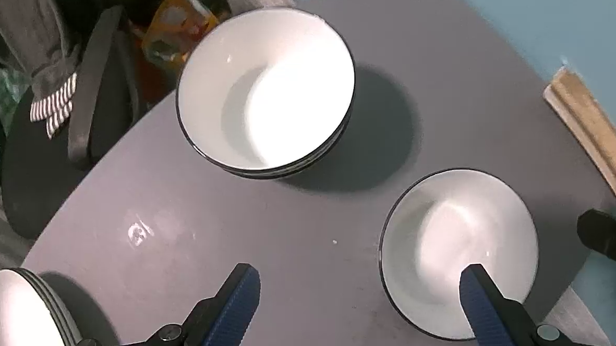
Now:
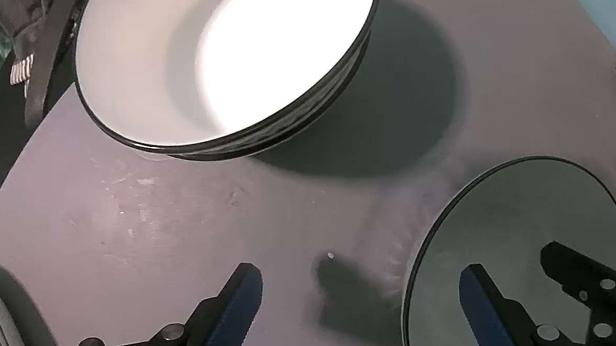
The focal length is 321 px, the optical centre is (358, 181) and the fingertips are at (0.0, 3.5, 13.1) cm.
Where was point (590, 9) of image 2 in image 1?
[523, 54]
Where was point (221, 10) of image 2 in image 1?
[259, 82]
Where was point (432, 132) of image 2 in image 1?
[397, 159]
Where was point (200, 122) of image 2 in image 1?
[250, 157]
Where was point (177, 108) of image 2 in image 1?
[233, 147]
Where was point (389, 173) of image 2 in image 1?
[369, 188]
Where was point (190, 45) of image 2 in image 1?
[240, 105]
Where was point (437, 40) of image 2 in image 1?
[401, 98]
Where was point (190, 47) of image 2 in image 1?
[240, 107]
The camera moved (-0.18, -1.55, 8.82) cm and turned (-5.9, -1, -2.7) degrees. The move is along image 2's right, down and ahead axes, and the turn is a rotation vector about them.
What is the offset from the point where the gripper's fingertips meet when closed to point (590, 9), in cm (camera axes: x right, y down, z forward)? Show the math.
Same point in image 1: (523, 54)
Lens distortion: too large to triangulate
Depth by eye ≈ 18.0 cm
Right of the camera ≈ 18.7 cm
Down from the camera ≈ -13.9 cm
Offset = (right, down, depth) - fingertips = (18.7, -13.9, 18.0) - (0.0, 3.5, 13.1) = (18.7, -17.4, 4.9) cm
Between the fingers? no
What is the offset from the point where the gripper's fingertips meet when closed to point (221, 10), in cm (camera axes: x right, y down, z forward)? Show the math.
Same point in image 1: (259, 82)
Lens distortion: too large to triangulate
Depth by eye ≈ 13.9 cm
Right of the camera ≈ -7.1 cm
Down from the camera ≈ -8.9 cm
Offset = (right, down, depth) - fingertips = (-7.1, -8.9, 13.9) - (0.0, 3.5, 13.1) = (-7.1, -12.4, 0.8) cm
Between the fingers? no
